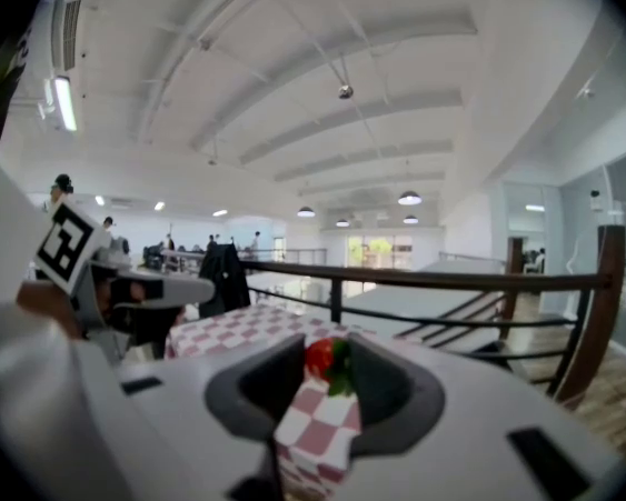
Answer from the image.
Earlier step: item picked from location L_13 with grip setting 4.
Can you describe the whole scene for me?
A gripper with dark jaws is close to a small red and green object above a table with a pink and white checkered cloth. Beyond it are a dark metal and wood railing and a large white room with an arched ceiling, hanging lamps and some people in the distance. On the left there is another device carrying a black and white square marker.
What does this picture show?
It shows a wide-angle view from a gripper near a small red and green object, with a checkered tablecloth, a railing and a bright white hall beyond.
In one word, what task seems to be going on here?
Grasping
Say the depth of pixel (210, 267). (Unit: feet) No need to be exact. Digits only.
4
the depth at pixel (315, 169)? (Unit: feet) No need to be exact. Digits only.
16
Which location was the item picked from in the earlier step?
Location L_13
